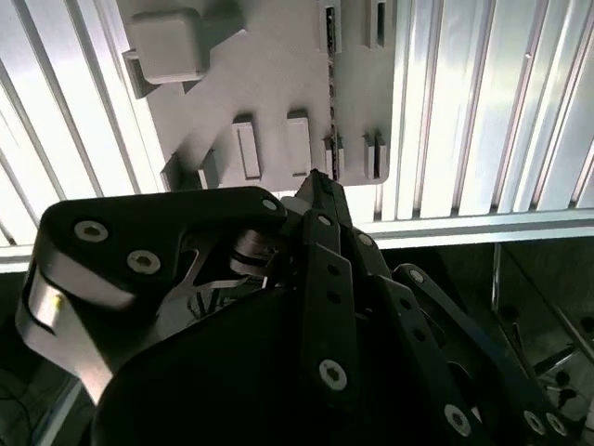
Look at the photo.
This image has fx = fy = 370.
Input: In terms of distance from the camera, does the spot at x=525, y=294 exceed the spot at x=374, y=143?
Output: yep
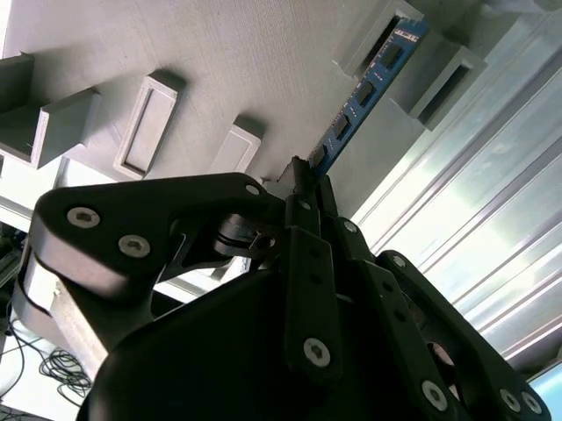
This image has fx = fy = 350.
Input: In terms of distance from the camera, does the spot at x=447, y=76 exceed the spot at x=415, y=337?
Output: yep
